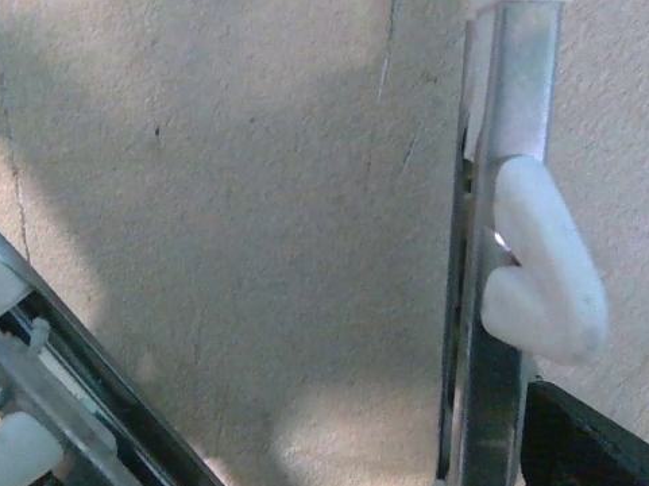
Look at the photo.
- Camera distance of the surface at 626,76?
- 8.4 centimeters
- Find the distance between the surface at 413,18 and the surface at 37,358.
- 7.5 centimeters
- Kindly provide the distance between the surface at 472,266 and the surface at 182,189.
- 4.7 centimeters
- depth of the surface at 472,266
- 7.2 centimeters
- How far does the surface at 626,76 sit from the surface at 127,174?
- 8.1 centimeters
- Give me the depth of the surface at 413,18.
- 8.1 centimeters
